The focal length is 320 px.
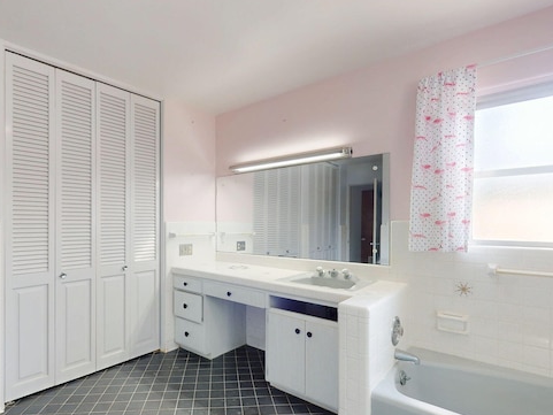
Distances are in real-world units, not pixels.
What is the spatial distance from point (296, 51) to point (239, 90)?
2.42 ft

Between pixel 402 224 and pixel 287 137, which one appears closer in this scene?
pixel 402 224

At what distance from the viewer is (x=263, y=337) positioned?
293cm

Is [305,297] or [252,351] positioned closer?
[305,297]

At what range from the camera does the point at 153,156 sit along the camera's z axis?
279cm

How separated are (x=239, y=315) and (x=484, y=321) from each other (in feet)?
6.20

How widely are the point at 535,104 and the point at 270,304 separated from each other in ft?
6.42

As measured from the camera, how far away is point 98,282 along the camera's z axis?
2328 mm

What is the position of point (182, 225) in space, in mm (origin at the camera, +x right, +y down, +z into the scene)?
(-922, 182, 2962)

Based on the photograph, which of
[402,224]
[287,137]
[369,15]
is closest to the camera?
[369,15]

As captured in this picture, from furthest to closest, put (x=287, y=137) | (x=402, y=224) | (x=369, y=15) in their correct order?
1. (x=287, y=137)
2. (x=402, y=224)
3. (x=369, y=15)

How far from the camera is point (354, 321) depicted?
165cm

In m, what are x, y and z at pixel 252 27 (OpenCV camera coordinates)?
(-0.16, -1.05, 1.91)

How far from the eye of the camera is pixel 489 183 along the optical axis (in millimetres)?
2084

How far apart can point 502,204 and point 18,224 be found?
302 cm

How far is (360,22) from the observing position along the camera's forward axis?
76.5 inches

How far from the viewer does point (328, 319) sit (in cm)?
223

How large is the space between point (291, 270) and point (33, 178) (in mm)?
2070

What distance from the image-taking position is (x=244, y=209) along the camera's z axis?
10.4 ft

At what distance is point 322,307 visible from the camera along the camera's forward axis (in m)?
2.29

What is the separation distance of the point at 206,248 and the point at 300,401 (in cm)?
167

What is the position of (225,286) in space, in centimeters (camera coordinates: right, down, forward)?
(-41, 63, 245)

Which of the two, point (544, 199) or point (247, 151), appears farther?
point (247, 151)
